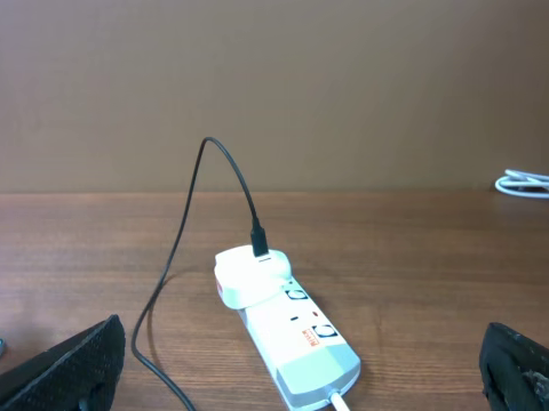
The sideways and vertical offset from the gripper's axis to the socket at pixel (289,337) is 1.2 cm to the left and 15.6 cm down.
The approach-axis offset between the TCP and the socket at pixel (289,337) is 16.1 cm.
